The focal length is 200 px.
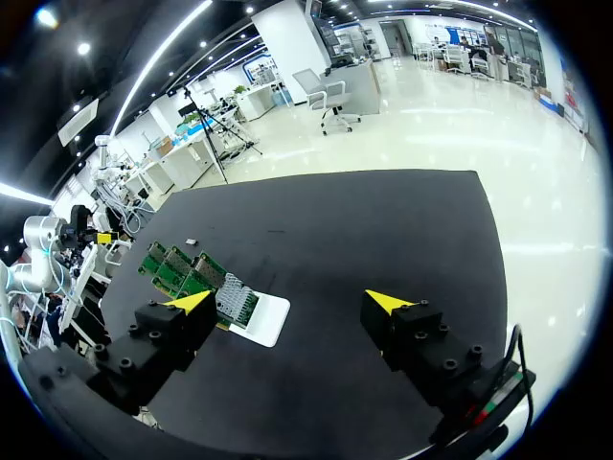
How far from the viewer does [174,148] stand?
258.0cm

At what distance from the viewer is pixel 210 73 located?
14.801 ft

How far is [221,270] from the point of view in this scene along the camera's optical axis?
22.6cm

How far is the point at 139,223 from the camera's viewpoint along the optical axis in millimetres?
2053

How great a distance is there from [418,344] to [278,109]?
5.095 meters

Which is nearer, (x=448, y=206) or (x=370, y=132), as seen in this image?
(x=448, y=206)

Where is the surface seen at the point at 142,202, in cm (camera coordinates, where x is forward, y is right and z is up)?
(216.7, -206.7, 27.9)

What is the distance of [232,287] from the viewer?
9.15 inches

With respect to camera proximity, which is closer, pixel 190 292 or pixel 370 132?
pixel 190 292

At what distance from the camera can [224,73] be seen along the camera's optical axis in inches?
183.51

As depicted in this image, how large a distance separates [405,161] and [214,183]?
245.7cm

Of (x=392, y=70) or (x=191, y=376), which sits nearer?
(x=191, y=376)

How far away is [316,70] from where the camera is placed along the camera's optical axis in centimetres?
317.6

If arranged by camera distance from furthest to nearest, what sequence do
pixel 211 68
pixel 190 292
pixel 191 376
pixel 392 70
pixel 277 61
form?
pixel 211 68 > pixel 392 70 > pixel 277 61 > pixel 191 376 > pixel 190 292

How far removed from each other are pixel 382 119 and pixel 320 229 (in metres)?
2.475

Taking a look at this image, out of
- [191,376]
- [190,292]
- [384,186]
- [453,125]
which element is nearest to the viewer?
[190,292]

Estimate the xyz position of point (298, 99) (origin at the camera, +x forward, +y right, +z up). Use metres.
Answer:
(3.782, 0.075, 2.674)

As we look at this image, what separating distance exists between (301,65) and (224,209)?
13.544ft

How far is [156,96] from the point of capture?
4.339 meters

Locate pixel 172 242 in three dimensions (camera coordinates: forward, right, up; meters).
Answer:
(0.550, -0.381, -0.062)

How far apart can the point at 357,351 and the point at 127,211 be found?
2.969m

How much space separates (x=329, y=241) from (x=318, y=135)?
240.2 cm

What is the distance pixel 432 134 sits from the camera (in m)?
1.624
